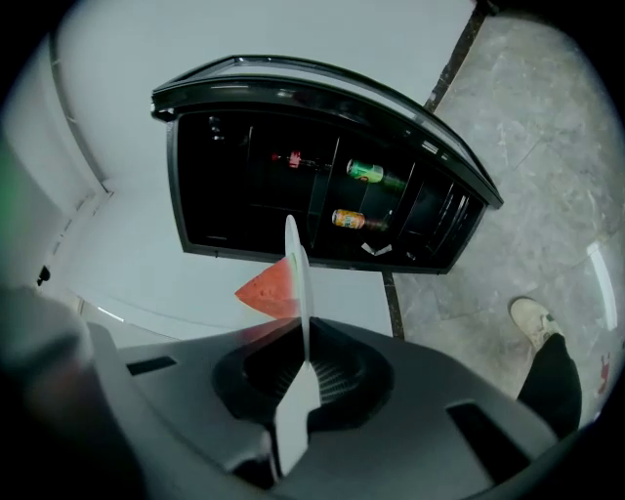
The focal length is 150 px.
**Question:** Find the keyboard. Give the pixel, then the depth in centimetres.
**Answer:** keyboard not visible

**Question:** What's the camera depth reading for the wedge?
**Answer:** 12.9 centimeters

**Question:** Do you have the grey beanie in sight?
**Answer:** no

